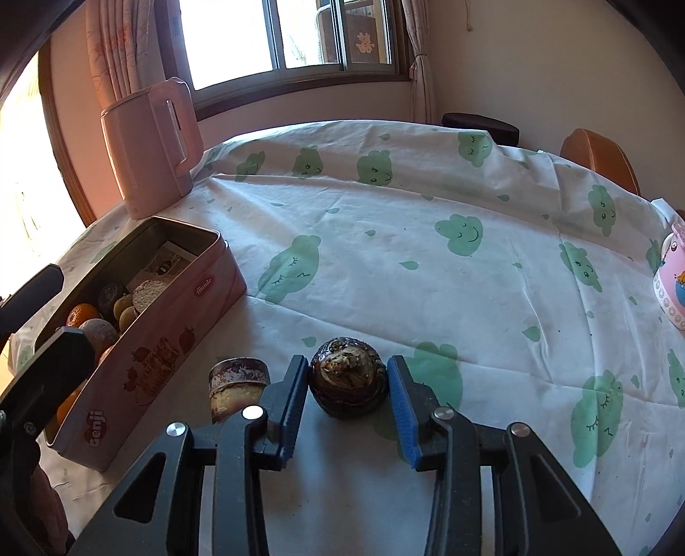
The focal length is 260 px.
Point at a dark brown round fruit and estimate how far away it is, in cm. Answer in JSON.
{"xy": [348, 377], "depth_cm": 10.8}
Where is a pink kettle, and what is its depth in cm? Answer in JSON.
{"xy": [150, 146], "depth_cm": 26.6}
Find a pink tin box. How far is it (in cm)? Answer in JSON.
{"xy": [171, 342], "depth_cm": 13.6}
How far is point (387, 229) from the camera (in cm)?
21.8
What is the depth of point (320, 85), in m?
1.120
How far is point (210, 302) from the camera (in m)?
0.158
